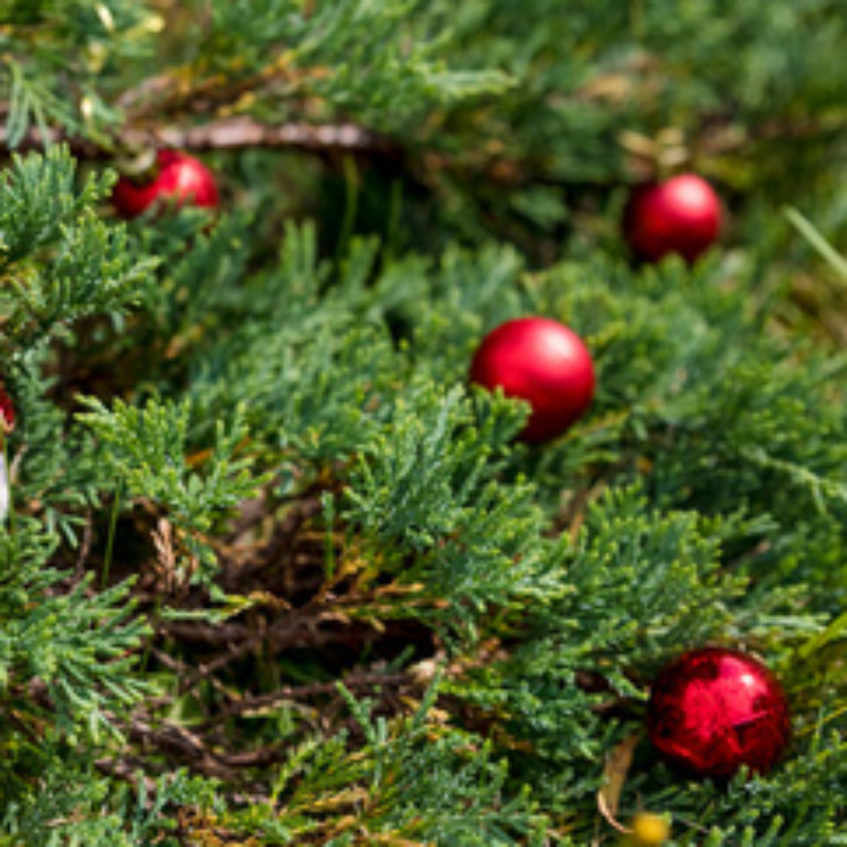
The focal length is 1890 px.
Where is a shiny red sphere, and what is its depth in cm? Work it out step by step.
Position in the image: (719, 715)
Edges: (649, 698), (789, 733)
Apparent span = √((789 - 649)² + (733 - 698)²) = 144 px
True span ≈ 4.0 cm
Distance from the camera = focal length · true span / apparent span = 1890 · 4.0 / 144 = 52.5 cm
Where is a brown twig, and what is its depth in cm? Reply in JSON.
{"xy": [138, 138], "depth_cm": 61.7}
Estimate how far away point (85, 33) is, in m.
0.618
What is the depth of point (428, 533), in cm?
52.8
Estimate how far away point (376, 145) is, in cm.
72.2
